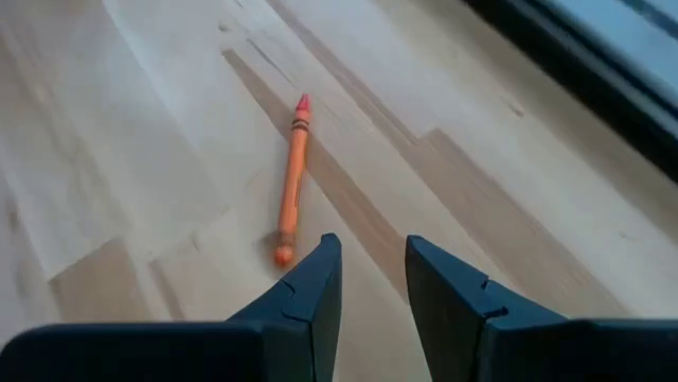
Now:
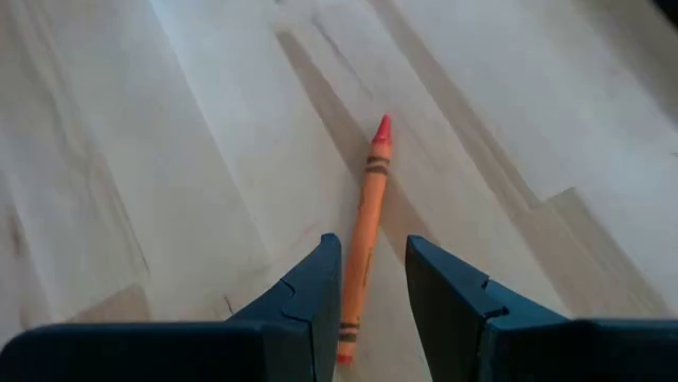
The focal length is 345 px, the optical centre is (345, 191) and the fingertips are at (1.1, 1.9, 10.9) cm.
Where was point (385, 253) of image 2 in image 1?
[310, 185]
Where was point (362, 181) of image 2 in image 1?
[289, 137]
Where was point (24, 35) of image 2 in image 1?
[20, 65]
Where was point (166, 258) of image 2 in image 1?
[143, 213]
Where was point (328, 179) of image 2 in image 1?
[265, 139]
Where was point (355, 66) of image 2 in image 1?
[279, 65]
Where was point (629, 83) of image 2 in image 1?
[466, 58]
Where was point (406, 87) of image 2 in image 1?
[316, 75]
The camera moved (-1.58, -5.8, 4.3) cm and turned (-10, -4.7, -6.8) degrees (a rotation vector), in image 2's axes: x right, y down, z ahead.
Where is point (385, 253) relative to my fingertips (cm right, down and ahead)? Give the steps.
In image 1: (310, 185)
Lens distortion: small
With the camera's turn undone = (310, 185) rotated by (10, 4.7, 6.8) degrees = (343, 122)
Shift in y = 122 - 253 = -131 px
Pixels from centre = 122 - 191 = -69 px
Depth = (focal length · move down - pixels from centre · move ahead) / shift = (345 · (-5.8) - (-69) · 4.3) / (-131) = (-2001 - (-296.7)) / (-131) = -1704.3 / (-131) = 13.0 cm
Right of the camera = (x - centre x) · depth / focal length = (385 - 345) · 13.0 / 345 = 1.5 cm
Down from the camera = (y - centre y) · depth / focal length = (253 - 191) · 13.0 / 345 = 2.3 cm
Offset = (right, down, depth) - fingertips = (1.5, 2.3, 13.0) - (1.1, 1.9, 10.9) = (0.4, 0.4, 2.1) cm
If I closed now, would that point be between the fingertips? no
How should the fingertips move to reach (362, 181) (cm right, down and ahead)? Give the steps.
In image 1: (289, 137)
Lens distortion: small
With the camera's turn undone = (289, 137) rotated by (10, 4.7, 6.8) degrees = (327, 69)
Shift in y = 69 - 181 = -112 px
Pixels from centre = 69 - 191 = -122 px
Depth = (focal length · move down - pixels from centre · move ahead) / shift = (345 · (-5.8) - (-122) · 4.3) / (-112) = (-2001 - (-524.6)) / (-112) = -1476.4 / (-112) = 13.2 cm
Right of the camera = (x - centre x) · depth / focal length = (362 - 345) · 13.2 / 345 = 0.7 cm
Down from the camera = (y - centre y) · depth / focal length = (181 - 191) · 13.2 / 345 = -0.4 cm
Offset = (right, down, depth) - fingertips = (0.7, -0.4, 13.2) - (1.1, 1.9, 10.9) = (-0.4, -2.3, 2.3) cm
If I closed now, would that point be between the fingertips? no
